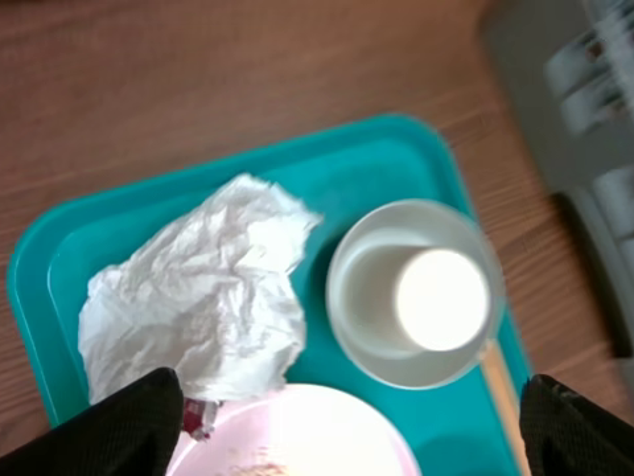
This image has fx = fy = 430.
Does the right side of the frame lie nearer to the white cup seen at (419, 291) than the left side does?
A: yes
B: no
A: yes
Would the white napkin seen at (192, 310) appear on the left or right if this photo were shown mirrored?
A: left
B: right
B: right
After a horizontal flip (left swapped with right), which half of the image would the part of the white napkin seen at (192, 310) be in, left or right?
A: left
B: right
B: right
